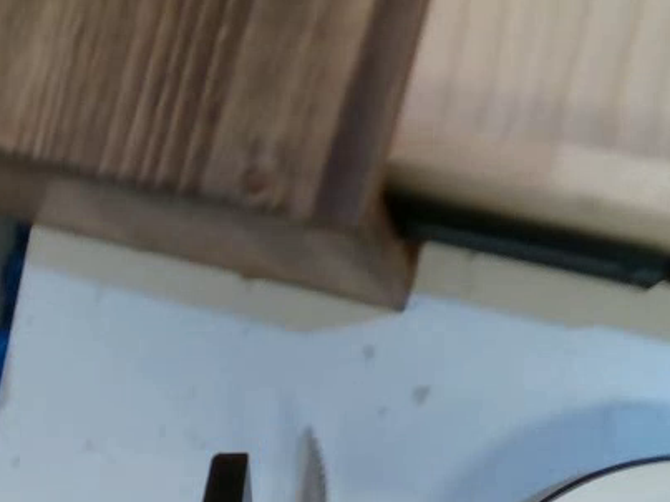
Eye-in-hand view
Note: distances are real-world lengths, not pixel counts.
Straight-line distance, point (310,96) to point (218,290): 153 millimeters.
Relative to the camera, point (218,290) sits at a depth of 426 millimeters.
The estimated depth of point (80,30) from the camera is 311 millimeters.
